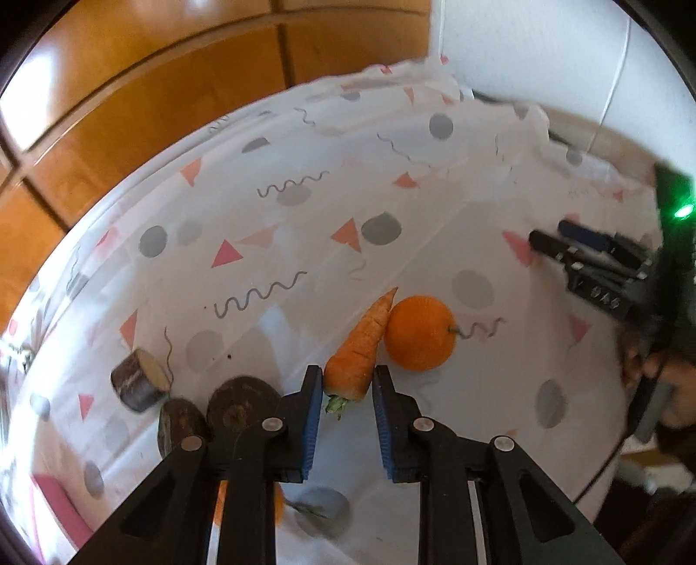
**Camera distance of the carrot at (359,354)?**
~11.9 cm.

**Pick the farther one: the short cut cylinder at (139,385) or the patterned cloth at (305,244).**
The patterned cloth.

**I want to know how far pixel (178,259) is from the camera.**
~19.0 cm.

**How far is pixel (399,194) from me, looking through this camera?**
~21.2 cm.

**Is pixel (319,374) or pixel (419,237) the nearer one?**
Pixel (319,374).

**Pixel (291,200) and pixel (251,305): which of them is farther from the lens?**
Pixel (291,200).

